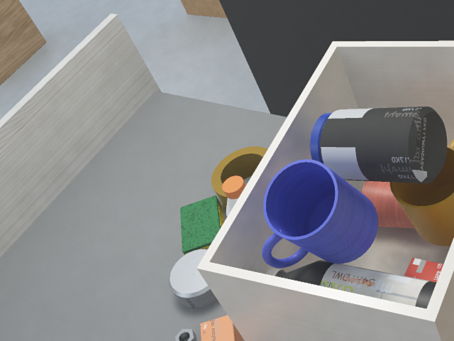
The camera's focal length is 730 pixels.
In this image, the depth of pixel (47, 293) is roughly 117.0 cm.
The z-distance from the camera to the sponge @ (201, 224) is 110.3 cm.
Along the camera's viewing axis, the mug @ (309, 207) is 82.1 cm out.
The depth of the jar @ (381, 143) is 78.6 cm.
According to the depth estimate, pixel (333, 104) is 96.6 cm from the camera.
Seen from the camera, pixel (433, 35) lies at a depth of 128.6 cm.
